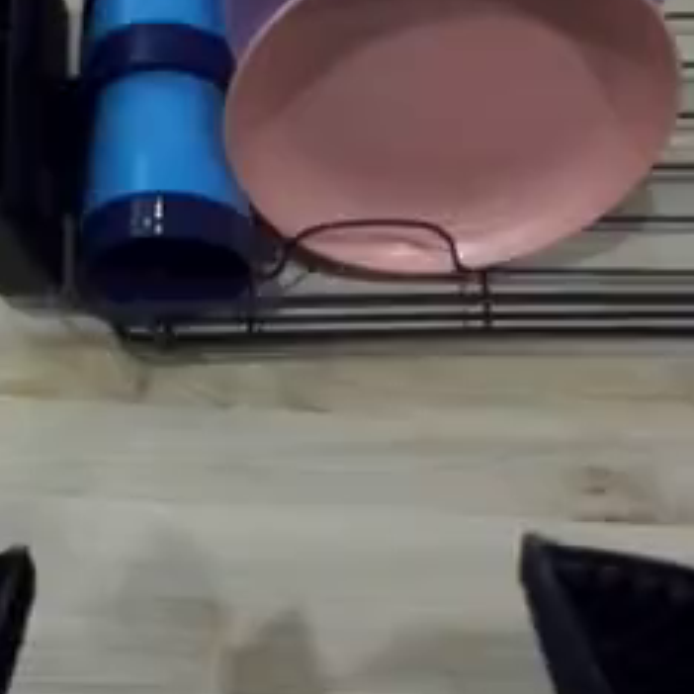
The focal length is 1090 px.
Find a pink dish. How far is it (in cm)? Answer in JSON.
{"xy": [458, 81], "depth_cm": 42.7}
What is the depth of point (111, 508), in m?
0.502
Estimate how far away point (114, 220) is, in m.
0.433
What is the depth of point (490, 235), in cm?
48.8
